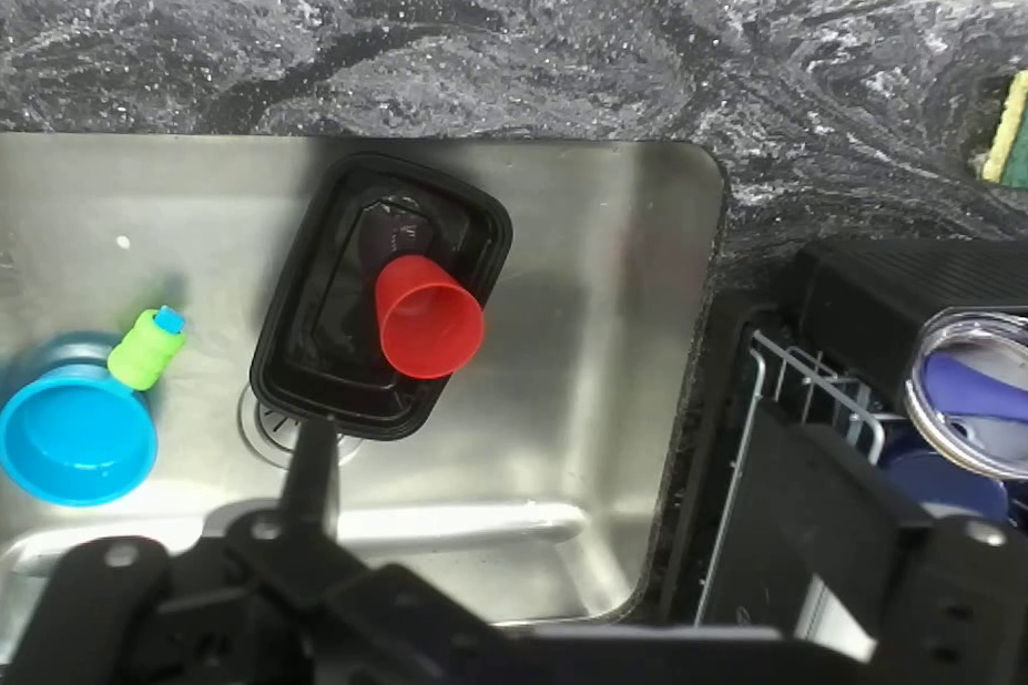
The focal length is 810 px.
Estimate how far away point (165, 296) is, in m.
0.64
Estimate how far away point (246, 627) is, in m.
0.11
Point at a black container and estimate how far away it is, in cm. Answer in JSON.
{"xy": [393, 211], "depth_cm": 63.0}
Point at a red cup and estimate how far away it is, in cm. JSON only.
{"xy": [441, 344], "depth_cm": 61.8}
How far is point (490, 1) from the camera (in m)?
0.45
